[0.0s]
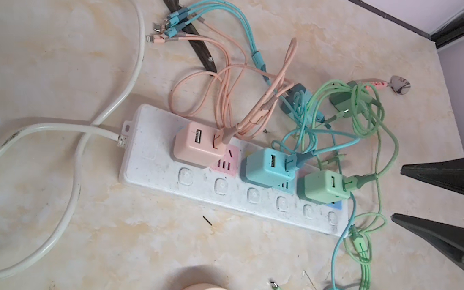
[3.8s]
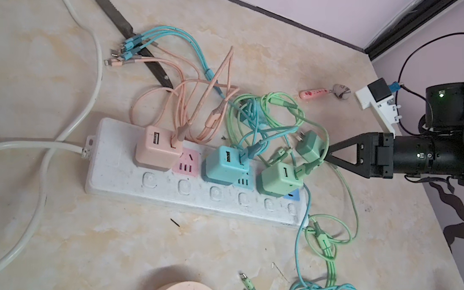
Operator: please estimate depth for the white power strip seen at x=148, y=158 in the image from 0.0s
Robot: about 27.0 cm
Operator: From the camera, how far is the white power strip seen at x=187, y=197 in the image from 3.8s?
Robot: about 32.1 cm
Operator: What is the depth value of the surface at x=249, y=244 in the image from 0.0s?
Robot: about 34.0 cm
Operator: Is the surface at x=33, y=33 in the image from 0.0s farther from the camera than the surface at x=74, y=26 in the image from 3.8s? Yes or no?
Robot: no
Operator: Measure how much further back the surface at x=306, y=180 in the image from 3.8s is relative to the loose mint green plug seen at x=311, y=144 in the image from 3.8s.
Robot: about 12.6 cm
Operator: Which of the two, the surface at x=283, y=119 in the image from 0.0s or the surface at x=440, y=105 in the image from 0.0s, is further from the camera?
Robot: the surface at x=440, y=105 in the image from 0.0s
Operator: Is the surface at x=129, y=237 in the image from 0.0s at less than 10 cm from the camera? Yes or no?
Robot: no
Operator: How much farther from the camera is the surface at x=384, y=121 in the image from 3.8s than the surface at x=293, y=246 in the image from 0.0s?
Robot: 10.3 cm
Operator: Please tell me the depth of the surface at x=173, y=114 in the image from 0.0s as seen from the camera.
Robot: about 29.8 cm
